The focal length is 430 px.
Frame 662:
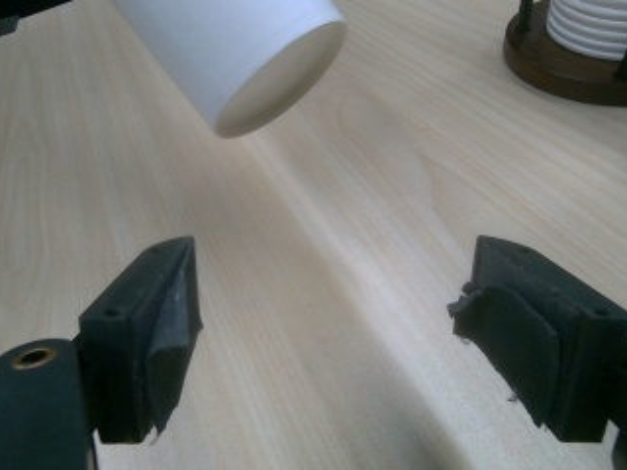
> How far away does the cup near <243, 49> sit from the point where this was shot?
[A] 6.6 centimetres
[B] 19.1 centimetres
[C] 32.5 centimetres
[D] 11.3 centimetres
[D]
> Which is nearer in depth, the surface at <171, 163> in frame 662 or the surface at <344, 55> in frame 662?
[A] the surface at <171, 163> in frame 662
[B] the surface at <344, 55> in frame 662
[A]
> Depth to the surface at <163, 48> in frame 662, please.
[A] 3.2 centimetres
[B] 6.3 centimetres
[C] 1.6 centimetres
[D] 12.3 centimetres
[D]
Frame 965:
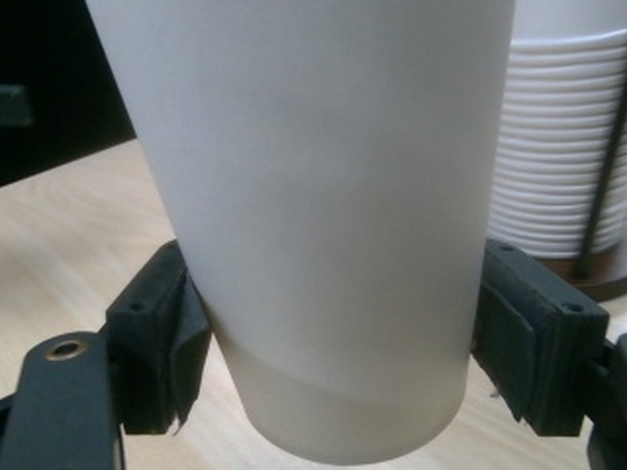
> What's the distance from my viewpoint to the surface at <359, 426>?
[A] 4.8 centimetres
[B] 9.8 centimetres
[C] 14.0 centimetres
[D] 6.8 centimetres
[D]
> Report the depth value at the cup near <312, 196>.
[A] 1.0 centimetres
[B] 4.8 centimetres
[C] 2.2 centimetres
[B]
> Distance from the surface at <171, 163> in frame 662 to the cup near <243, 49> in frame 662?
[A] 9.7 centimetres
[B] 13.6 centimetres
[B]
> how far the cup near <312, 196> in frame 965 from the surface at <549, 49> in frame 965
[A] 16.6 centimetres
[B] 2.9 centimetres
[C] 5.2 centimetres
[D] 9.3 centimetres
[A]
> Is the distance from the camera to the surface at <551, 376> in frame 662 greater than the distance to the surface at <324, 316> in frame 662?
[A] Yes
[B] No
[B]
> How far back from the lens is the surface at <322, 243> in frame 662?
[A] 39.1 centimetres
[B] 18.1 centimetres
[B]
